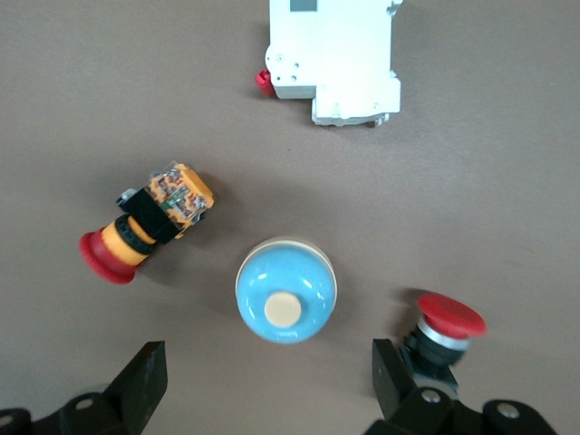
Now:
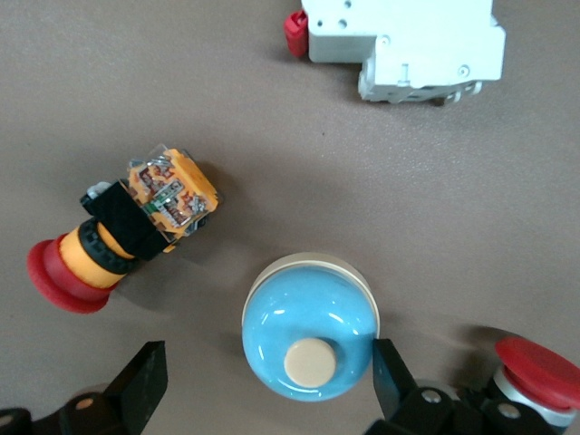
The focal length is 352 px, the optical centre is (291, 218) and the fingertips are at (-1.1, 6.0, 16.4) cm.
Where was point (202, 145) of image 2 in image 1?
[201, 160]
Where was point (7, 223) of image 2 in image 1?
[57, 222]
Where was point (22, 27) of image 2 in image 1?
[69, 79]
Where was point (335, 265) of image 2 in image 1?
[303, 244]
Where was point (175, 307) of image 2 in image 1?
[184, 282]
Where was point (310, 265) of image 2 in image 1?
[284, 244]
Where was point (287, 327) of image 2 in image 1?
[267, 286]
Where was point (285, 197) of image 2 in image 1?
[264, 196]
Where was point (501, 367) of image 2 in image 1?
[422, 315]
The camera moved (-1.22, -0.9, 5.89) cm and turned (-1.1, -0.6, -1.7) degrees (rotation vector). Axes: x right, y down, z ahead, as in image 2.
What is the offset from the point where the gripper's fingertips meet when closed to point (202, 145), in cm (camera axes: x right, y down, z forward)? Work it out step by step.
Same point in image 1: (201, 160)
Lens distortion: small
Without the rotation = (201, 160) rotated by (1.1, 0.6, 1.7) degrees = (206, 151)
Disparity in y = 151 - 145 = 6 px, too small to triangulate
Estimated depth: about 16.1 cm
Right of the camera = (x - centre x) * depth / focal length = (202 - 291) * 16.1 / 352 = -4.1 cm
Down from the camera = (y - centre y) * depth / focal length = (145 - 218) * 16.1 / 352 = -3.3 cm
From the fingertips = (right, down, depth) - fingertips = (-4.1, -3.3, 16.1) - (-1.1, 6.0, 16.4) = (-3.0, -9.3, -0.3) cm
Between the fingers? no
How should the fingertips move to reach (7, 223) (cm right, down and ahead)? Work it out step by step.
Same point in image 1: (57, 222)
Lens distortion: small
Without the rotation = (57, 222) rotated by (1.1, 0.6, 1.7) degrees = (62, 208)
Disparity in x = 62 - 7 = 55 px
Pixels from centre = 62 - 291 = -229 px
Depth = (focal length * move right - pixels from centre * move ahead) / disparity = (352 * (-1.22) - (-229) * 5.89) / 55 = (-429.44 - (-1348.81)) / 55 = 919.37 / 55 = 16.7 cm
Right of the camera: about -13.7 cm
Down from the camera: about 0.2 cm
From the fingertips = (right, down, depth) - fingertips = (-13.7, 0.2, 16.7) - (-1.1, 6.0, 16.4) = (-12.6, -5.8, 0.3) cm
Between the fingers? no
